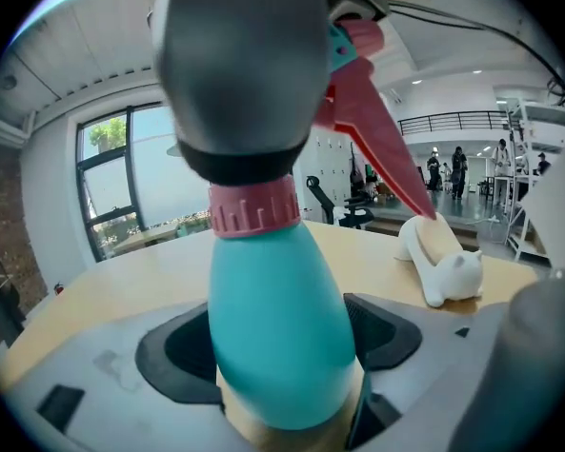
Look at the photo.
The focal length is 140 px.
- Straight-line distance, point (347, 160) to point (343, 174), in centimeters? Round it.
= 32
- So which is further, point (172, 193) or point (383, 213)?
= point (383, 213)
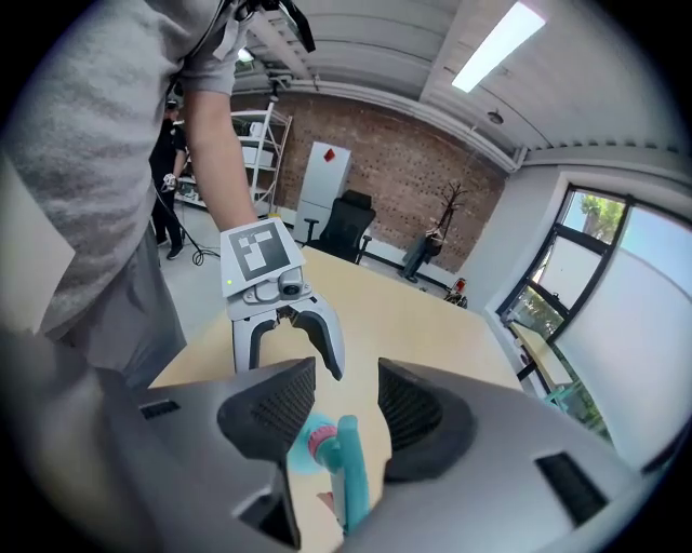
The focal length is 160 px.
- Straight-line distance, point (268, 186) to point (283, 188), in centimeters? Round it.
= 30
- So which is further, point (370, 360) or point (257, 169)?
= point (257, 169)
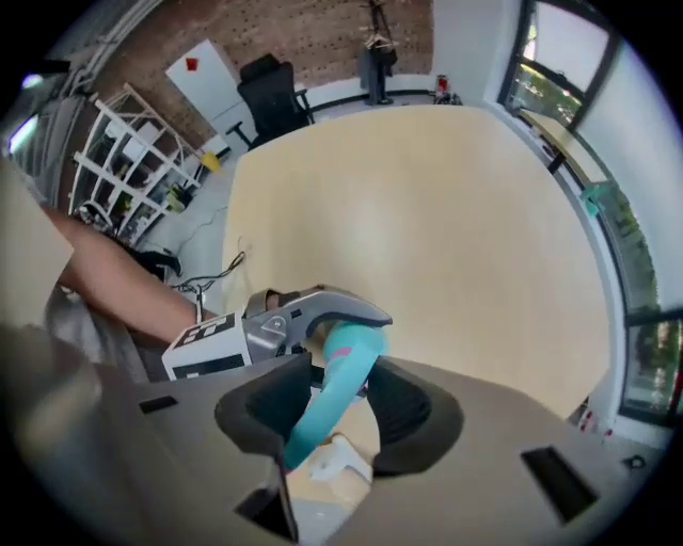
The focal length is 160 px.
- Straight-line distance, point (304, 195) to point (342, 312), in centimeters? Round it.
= 33
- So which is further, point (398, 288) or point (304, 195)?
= point (304, 195)
